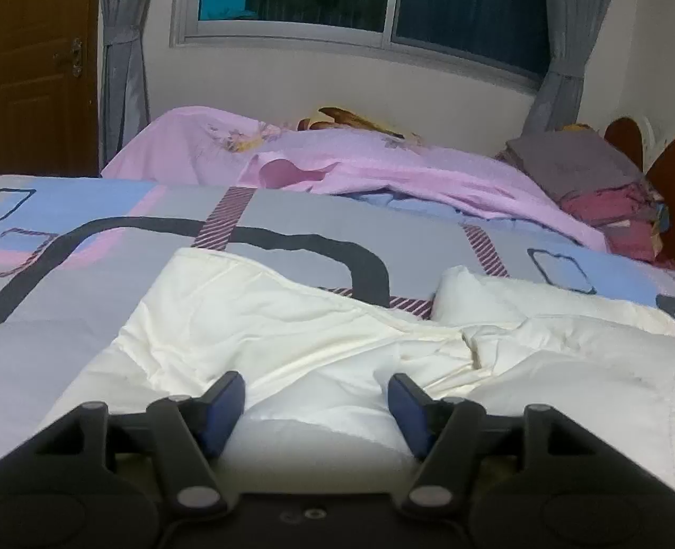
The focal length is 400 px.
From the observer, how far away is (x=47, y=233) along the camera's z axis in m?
0.257

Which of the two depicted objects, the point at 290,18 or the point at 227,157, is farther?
the point at 290,18

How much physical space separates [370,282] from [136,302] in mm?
154

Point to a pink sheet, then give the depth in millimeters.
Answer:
(378, 170), 513 millimeters

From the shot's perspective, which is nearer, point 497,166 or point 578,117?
point 497,166

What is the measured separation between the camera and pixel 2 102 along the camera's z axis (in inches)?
50.07

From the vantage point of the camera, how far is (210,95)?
1449 mm

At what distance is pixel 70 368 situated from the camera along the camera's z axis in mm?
165

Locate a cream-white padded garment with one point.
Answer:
(304, 333)

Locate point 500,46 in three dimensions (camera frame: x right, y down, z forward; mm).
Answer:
(737, -1014, 1436)

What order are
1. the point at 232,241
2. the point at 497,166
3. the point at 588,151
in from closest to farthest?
the point at 232,241 < the point at 497,166 < the point at 588,151

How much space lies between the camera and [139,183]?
352 millimetres

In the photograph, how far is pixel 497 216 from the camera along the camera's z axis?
51.6 centimetres

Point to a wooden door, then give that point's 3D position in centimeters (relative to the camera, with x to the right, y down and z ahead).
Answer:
(33, 47), at (-135.7, -106.4, 116.6)

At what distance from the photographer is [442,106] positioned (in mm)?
1532

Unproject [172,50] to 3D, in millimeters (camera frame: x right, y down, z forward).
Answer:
(-662, -930, 1334)

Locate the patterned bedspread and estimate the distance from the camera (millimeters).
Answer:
[33, 270], 217 millimeters

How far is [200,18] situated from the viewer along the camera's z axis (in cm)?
133.0

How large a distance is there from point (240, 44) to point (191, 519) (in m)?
1.670

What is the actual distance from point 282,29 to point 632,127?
5.195 feet

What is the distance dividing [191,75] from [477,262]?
152.4cm
